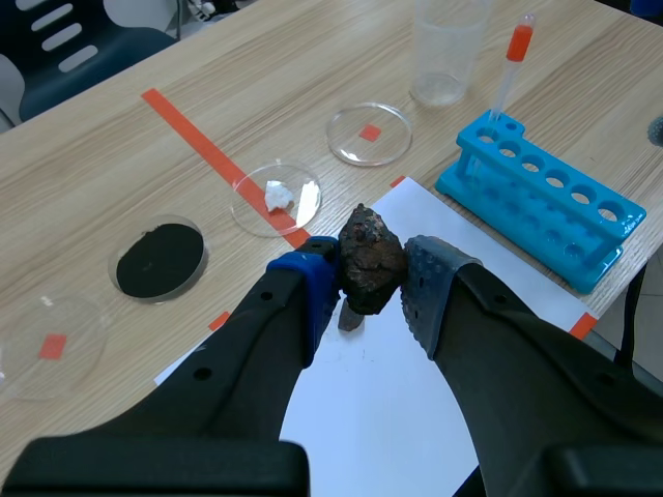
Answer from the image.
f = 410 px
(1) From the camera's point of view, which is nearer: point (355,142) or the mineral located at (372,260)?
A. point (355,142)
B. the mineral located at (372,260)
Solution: B. the mineral located at (372,260)
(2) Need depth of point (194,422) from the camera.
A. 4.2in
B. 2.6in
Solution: B. 2.6in
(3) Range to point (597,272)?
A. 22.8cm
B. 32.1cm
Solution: B. 32.1cm
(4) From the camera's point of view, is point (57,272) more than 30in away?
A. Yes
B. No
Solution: B. No
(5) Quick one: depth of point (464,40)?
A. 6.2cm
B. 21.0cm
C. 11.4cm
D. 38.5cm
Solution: D. 38.5cm
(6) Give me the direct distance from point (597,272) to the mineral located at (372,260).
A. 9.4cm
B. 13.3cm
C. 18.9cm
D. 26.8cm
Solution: D. 26.8cm
